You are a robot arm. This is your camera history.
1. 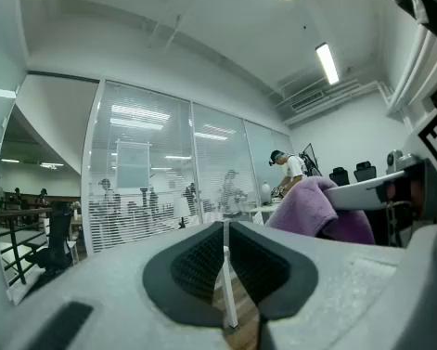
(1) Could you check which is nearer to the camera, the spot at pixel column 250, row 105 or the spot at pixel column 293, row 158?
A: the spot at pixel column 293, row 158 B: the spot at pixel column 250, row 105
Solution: A
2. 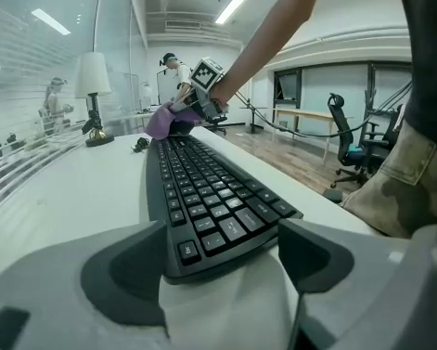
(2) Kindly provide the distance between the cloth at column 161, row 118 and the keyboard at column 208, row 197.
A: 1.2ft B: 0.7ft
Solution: A
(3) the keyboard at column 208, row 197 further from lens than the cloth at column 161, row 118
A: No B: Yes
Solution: A
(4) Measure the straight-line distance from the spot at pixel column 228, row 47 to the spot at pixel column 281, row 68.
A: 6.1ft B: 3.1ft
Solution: A
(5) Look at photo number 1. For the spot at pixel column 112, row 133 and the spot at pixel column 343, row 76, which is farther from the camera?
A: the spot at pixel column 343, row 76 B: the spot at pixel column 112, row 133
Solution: A
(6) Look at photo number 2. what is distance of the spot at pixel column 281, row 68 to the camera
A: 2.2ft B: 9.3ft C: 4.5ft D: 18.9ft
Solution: B
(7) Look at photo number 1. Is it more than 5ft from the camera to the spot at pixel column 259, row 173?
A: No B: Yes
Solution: B
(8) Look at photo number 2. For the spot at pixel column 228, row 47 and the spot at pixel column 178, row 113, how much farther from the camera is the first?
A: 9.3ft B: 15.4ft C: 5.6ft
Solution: A
